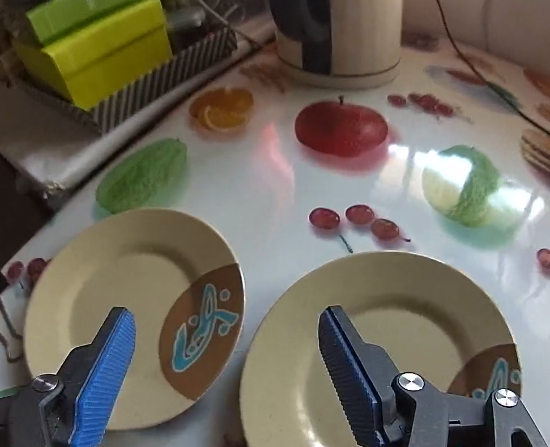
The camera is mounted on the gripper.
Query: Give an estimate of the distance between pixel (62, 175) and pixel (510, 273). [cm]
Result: ~39.5cm
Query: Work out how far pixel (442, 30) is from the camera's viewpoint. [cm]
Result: ~42.0cm
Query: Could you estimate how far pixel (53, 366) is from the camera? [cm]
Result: ~17.1cm
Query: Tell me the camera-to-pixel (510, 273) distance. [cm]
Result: ~19.6cm
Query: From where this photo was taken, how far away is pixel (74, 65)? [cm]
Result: ~29.8cm
